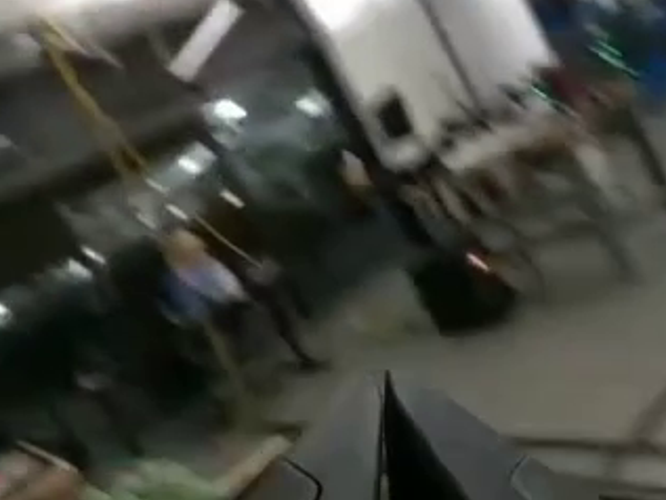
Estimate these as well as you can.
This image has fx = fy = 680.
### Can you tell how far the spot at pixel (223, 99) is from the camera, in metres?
4.994 metres

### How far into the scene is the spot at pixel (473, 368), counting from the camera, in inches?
136.6 inches

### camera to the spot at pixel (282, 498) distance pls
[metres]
0.064 metres

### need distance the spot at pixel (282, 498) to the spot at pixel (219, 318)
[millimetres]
4907 millimetres

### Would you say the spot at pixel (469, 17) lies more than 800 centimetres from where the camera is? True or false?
False

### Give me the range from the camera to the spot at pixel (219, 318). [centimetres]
488.1 centimetres

